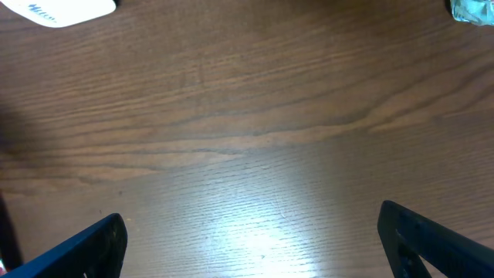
To center on the green packet, the arm must translate right.
The along-axis distance from the fingertips to the green packet works out to 19 centimetres.
The up/down offset of the green packet from the tool axis, in the gripper's frame, is 8 centimetres up.
